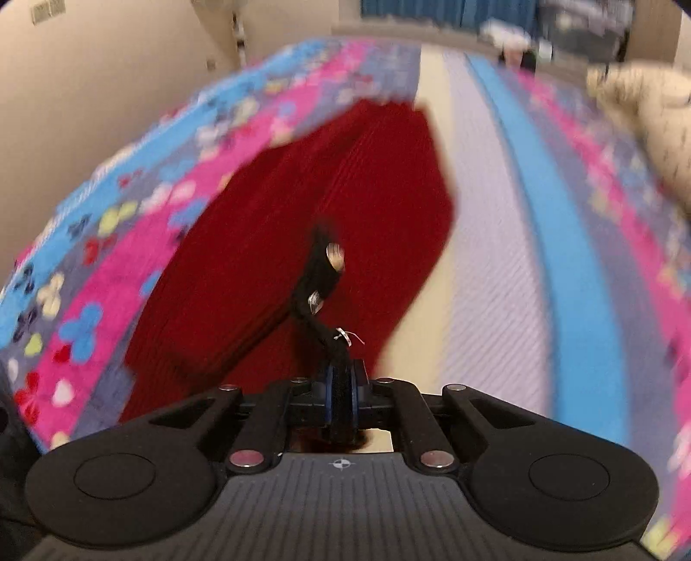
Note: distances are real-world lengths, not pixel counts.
How much distance lies between the point at <490, 458> and the point at <244, 104>, point to point? No need to be exact.
81 cm

how far between the point at <393, 174> and the point at <181, 214>
No need to be exact.
28 cm

Tell me if the point at <595, 410> is nearer to the camera than 40 cm. (Y/N)
Y

I need to know: is the point at <244, 104> nearer the camera than the point at <181, 214> is? (Y/N)
N

